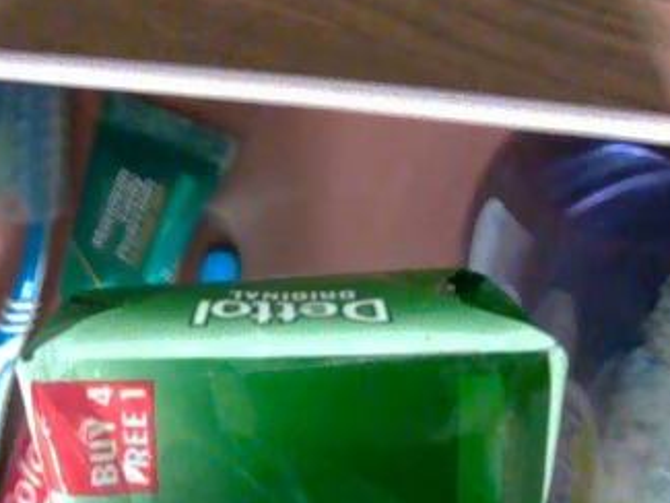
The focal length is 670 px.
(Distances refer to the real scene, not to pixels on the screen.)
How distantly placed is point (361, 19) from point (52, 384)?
12.7 cm

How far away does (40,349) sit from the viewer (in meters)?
0.06

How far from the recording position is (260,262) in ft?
0.57

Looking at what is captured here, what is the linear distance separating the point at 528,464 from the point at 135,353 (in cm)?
3.9

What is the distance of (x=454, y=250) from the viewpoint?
178 mm

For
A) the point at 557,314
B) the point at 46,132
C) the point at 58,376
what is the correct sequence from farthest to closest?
the point at 46,132 → the point at 557,314 → the point at 58,376

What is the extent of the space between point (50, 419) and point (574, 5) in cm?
15.3

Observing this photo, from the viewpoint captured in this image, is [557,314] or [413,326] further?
[557,314]

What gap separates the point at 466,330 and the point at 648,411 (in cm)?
3.5

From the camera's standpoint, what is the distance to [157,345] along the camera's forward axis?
0.06m

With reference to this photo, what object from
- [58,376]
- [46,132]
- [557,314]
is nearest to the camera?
[58,376]

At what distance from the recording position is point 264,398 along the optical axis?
62 mm

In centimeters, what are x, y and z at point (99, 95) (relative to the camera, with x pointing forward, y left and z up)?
(15.9, 5.7, 3.8)

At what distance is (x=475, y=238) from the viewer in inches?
6.82

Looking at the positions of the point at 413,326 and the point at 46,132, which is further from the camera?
the point at 46,132

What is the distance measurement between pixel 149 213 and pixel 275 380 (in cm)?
10.7

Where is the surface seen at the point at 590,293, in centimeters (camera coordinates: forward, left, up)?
(10.3, -3.8, -0.6)

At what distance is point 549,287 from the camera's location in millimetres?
118

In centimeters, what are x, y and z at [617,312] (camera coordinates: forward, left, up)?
(9.5, -3.8, -0.8)

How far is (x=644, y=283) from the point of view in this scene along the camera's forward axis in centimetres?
9.1

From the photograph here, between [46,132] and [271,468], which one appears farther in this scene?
[46,132]

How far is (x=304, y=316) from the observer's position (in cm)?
6.7
